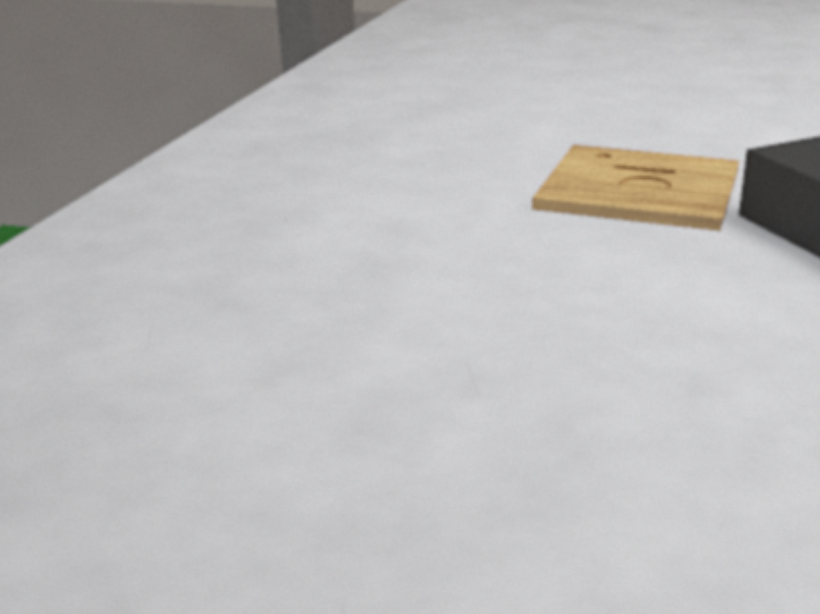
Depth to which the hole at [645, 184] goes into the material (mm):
3
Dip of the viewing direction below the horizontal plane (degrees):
27
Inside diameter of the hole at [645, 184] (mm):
39
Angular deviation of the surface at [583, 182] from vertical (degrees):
90
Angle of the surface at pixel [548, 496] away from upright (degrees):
90
